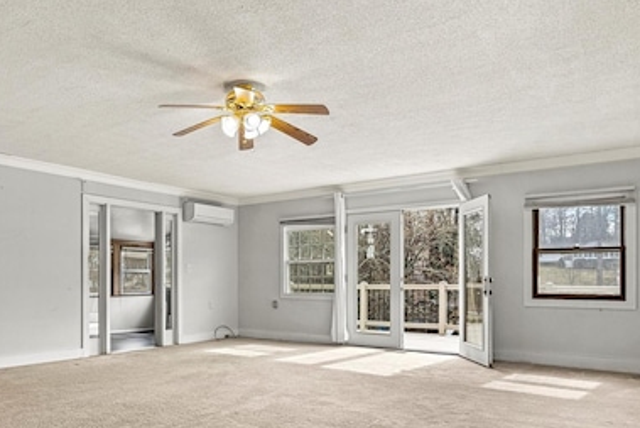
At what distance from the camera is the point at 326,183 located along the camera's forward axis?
25.9 ft

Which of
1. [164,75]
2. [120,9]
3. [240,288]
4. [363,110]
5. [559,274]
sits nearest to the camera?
[120,9]

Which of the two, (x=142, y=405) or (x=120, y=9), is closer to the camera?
(x=120, y=9)

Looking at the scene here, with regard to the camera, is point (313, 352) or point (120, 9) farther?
point (313, 352)

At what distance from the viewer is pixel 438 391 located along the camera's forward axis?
470 cm

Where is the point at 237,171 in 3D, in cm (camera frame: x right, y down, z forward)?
(-108, -53, 687)

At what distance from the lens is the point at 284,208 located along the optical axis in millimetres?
8679

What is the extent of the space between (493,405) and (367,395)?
1.01 m

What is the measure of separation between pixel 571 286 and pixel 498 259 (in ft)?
2.76

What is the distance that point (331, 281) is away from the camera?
822cm

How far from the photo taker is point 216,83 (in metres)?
3.80

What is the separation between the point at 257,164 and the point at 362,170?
54.5 inches

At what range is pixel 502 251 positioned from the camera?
6.70m

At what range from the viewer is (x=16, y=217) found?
19.5 ft

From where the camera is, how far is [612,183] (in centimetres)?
613

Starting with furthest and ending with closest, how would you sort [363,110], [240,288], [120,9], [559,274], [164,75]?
[240,288], [559,274], [363,110], [164,75], [120,9]

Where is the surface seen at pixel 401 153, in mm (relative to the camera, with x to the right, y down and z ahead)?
(878, -654, 6096)

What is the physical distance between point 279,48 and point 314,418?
2.49m

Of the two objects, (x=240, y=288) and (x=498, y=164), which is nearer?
(x=498, y=164)

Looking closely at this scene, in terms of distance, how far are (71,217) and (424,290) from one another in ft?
20.7

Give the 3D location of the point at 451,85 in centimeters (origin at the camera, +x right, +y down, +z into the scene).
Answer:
(92, -90, 400)

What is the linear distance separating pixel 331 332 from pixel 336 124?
4.01 m

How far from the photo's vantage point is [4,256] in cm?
577
